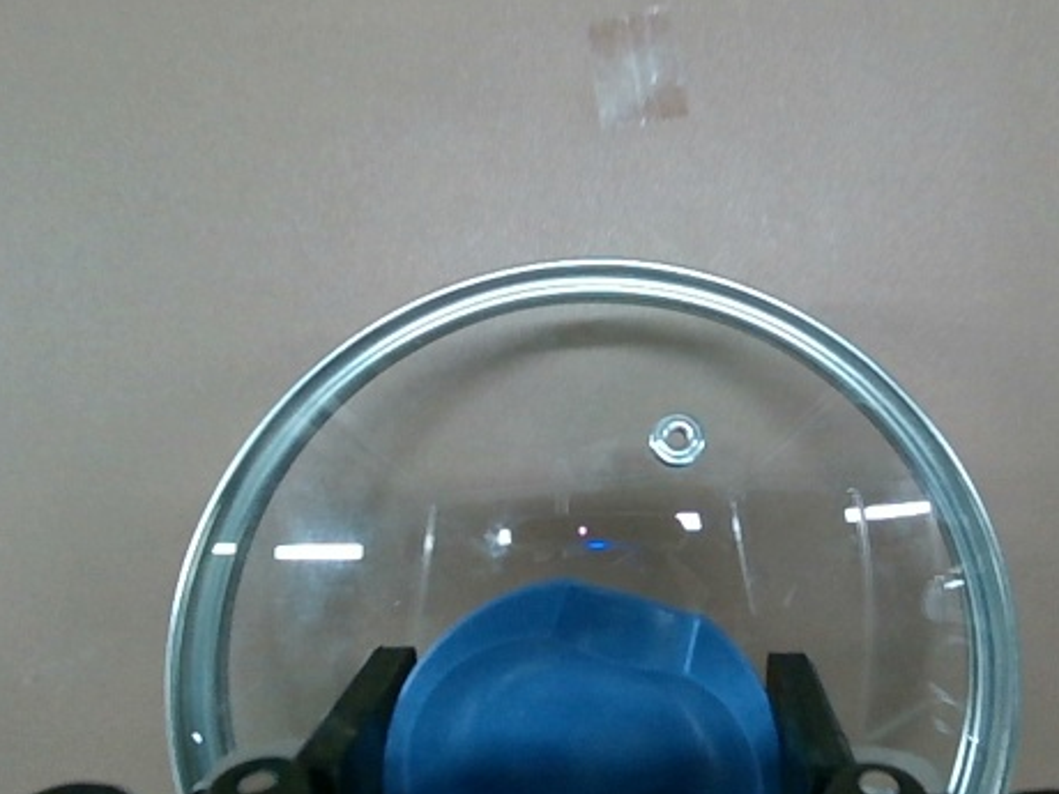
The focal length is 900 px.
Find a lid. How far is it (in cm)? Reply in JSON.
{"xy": [643, 429], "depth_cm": 23.7}
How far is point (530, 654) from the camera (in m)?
0.140
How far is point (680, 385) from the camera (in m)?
0.237
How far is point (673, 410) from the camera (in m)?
0.237
